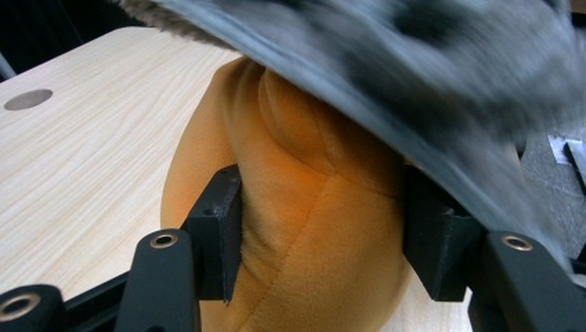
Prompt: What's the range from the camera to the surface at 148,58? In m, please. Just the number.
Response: 0.425

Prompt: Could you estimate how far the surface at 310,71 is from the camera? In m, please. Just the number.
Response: 0.068

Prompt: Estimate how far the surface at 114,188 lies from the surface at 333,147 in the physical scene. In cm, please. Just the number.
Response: 22.3

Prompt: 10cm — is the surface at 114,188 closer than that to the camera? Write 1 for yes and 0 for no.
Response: 0

